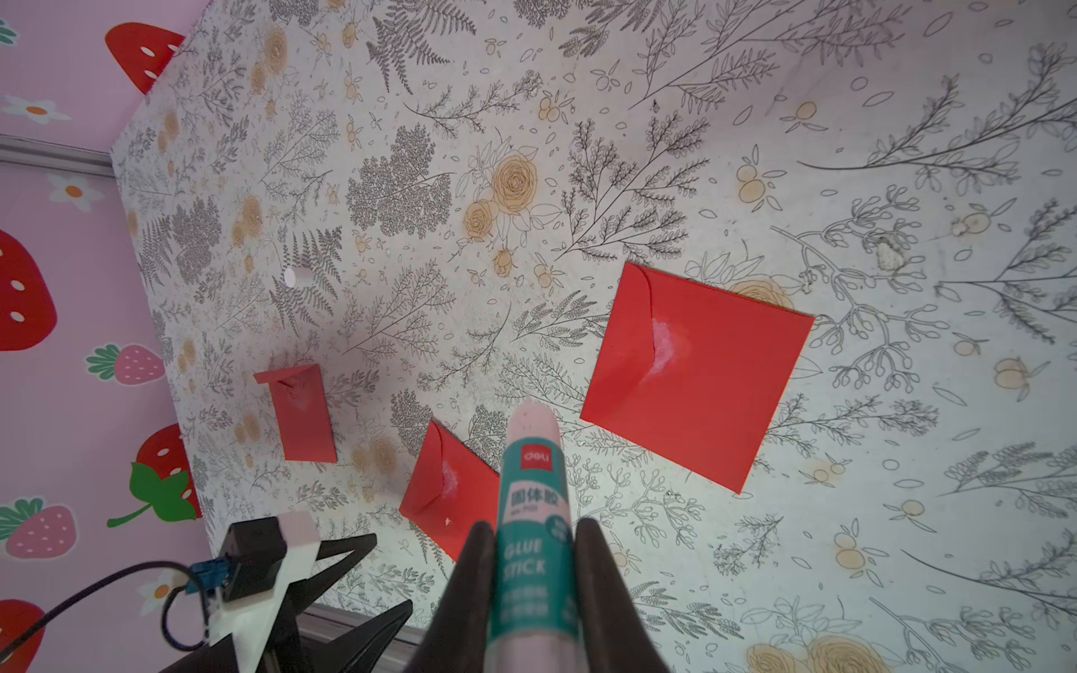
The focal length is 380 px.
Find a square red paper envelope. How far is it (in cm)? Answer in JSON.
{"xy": [701, 349], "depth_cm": 23.9}
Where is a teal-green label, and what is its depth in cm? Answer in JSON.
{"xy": [536, 576], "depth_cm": 7.4}
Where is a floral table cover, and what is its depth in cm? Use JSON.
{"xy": [824, 155], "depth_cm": 19.9}
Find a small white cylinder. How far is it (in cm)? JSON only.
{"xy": [297, 274], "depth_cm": 40.8}
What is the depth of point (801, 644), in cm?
23.5
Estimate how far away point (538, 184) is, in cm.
27.9
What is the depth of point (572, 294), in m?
0.277
